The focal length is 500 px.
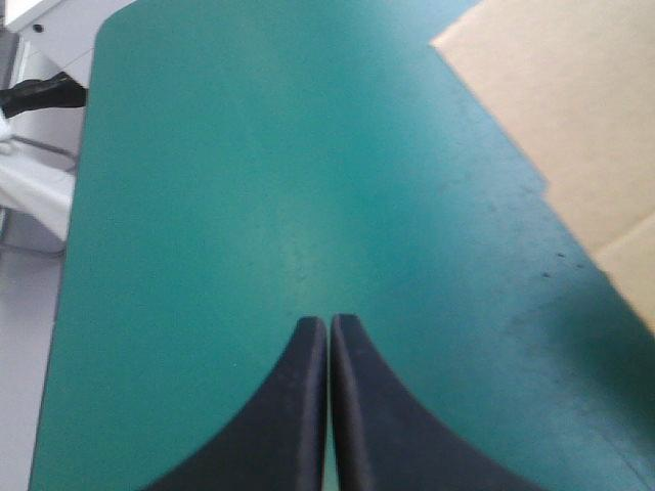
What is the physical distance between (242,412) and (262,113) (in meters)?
0.342

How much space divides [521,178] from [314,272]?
135 mm

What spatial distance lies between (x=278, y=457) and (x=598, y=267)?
0.792 ft

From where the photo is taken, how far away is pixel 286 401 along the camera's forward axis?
0.264ft

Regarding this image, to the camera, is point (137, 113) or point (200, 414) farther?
point (137, 113)

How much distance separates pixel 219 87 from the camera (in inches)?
17.00

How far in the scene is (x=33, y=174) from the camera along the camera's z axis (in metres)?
1.109

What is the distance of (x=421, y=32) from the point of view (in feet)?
1.226

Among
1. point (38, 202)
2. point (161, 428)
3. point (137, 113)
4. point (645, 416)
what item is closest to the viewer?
point (645, 416)

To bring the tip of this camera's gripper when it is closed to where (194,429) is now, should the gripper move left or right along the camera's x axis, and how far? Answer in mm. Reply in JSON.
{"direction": "left", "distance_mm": 78}

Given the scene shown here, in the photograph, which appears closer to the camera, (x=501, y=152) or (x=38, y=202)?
(x=501, y=152)

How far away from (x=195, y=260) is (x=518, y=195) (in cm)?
21.7

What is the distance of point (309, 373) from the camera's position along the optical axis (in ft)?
0.292

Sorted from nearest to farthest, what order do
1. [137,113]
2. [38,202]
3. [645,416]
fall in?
[645,416] < [137,113] < [38,202]

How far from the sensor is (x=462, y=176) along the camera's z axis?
309mm

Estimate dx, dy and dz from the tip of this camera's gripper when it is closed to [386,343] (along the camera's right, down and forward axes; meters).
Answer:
(0.033, 0.037, 0.161)

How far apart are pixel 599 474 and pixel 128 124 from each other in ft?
1.391

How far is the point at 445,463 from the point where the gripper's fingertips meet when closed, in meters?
0.059

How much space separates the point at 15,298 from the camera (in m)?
1.464

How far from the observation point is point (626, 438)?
223 millimetres

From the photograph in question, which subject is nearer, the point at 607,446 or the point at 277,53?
the point at 607,446

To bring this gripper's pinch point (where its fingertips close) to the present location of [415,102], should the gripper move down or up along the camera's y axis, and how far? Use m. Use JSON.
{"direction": "up", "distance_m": 0.112}

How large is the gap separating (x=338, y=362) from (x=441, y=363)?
18.7cm

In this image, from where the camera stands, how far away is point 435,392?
0.261 metres

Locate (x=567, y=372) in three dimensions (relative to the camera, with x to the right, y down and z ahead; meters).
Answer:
(0.116, 0.073, 0.243)

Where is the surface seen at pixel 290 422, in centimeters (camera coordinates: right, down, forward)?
(-0.5, 3.0, 7.4)

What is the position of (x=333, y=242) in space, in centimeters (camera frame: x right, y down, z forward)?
(0.6, 1.5, 32.2)
